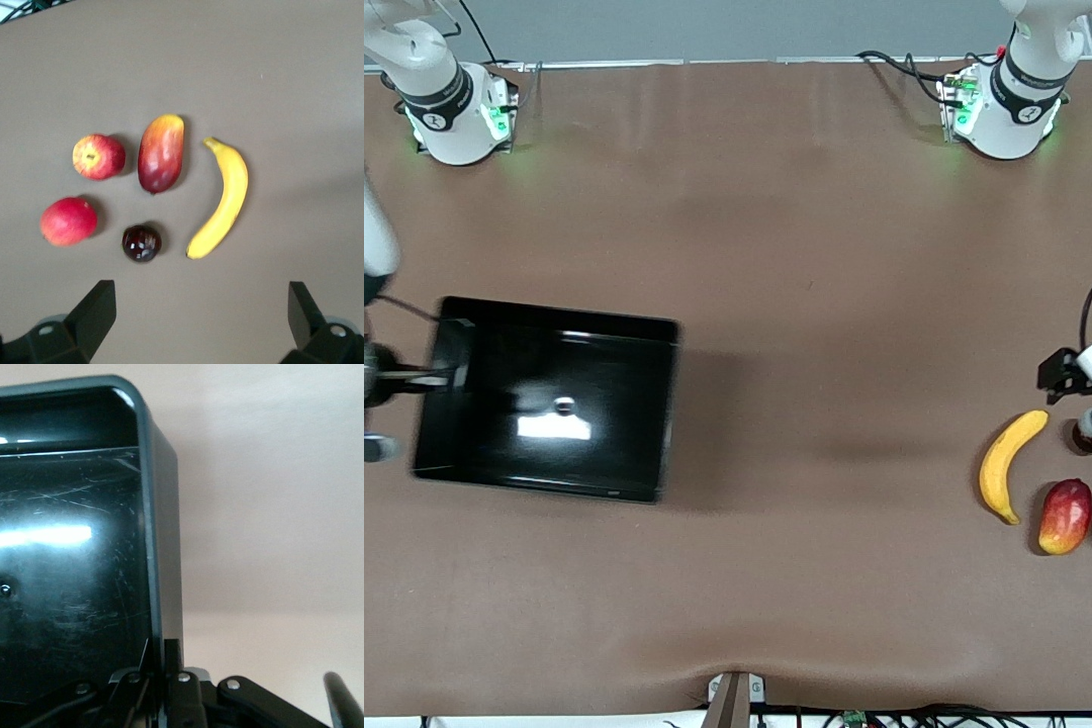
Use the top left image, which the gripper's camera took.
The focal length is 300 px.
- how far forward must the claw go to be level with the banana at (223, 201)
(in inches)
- Around 10.9 in forward.
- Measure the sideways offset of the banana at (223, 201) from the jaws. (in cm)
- Maybe 1.6 cm right.
